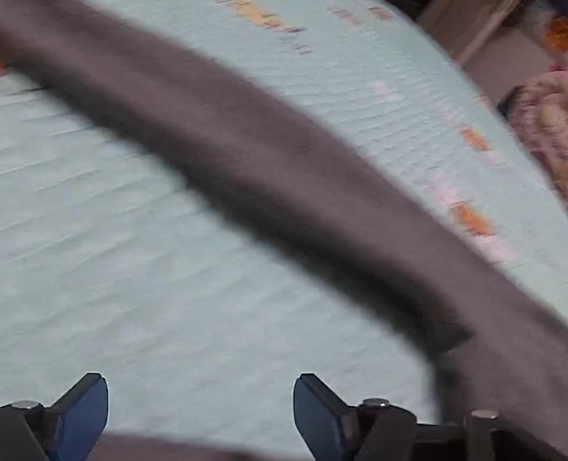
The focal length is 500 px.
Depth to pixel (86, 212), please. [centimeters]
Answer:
I'd estimate 21.2 cm.
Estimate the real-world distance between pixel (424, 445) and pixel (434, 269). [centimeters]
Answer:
About 22.2 cm, straight-line.
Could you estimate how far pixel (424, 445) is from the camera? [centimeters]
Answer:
Pixel (424, 445) sits about 9.0 cm away.
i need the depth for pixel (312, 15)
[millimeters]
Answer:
The camera is 762 mm from pixel (312, 15).
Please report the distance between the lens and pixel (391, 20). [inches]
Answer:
About 49.8 in.
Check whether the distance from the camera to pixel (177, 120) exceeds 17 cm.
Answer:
Yes.
